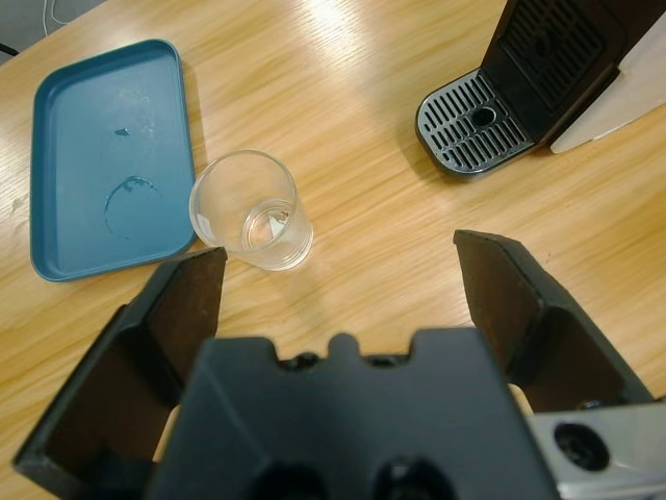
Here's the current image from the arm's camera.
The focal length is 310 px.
Prompt: Compute the depth of point (x=559, y=174) in camera coordinates. Measure in centimetres. Answer in a sentence.
Response: The camera is separated from point (x=559, y=174) by 26.8 cm.

Prompt: I need the actual distance from point (x=559, y=116) to point (x=104, y=373), not the on-screen one. Measure in centimetres. Answer in a sentence.
Response: The Euclidean distance from point (x=559, y=116) to point (x=104, y=373) measures 28.5 cm.

Prompt: Find out if point (x=607, y=166) is farther than 70 cm from the camera
Write 1 for yes and 0 for no.
Response: 0

